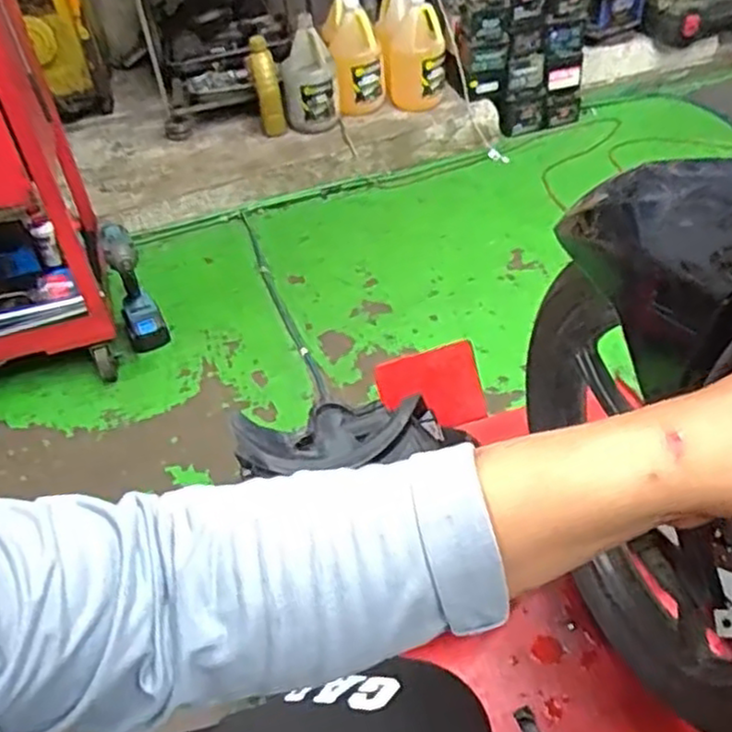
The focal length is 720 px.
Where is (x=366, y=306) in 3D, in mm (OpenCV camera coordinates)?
(2, -132, 1605)

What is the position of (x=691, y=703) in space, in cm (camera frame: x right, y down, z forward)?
(30.4, 31.6, 67.4)

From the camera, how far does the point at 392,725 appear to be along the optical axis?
1.922ft

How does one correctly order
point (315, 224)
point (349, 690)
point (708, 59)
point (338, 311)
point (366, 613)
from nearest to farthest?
point (366, 613), point (349, 690), point (338, 311), point (315, 224), point (708, 59)

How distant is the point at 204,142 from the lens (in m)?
2.187

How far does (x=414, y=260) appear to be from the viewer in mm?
1703

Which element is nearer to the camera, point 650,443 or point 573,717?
point 650,443

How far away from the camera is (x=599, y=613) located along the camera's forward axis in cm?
84.7

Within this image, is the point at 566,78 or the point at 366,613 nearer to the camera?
the point at 366,613

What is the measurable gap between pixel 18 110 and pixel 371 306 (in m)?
0.774

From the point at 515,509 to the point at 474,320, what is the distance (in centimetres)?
125.7

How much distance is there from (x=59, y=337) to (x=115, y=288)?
335mm

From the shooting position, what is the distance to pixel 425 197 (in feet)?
6.567

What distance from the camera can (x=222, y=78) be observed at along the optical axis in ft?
7.256

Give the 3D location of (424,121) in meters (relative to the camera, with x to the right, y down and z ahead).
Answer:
(0.169, -0.714, 2.140)

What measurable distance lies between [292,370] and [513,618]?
76.2cm

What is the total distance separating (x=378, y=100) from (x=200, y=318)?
34.80 inches

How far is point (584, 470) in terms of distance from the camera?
0.949 feet

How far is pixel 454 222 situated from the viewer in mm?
1868

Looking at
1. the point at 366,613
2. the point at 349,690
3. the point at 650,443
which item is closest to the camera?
the point at 650,443

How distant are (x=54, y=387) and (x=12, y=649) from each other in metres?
1.312

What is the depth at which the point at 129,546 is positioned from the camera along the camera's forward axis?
0.322 meters
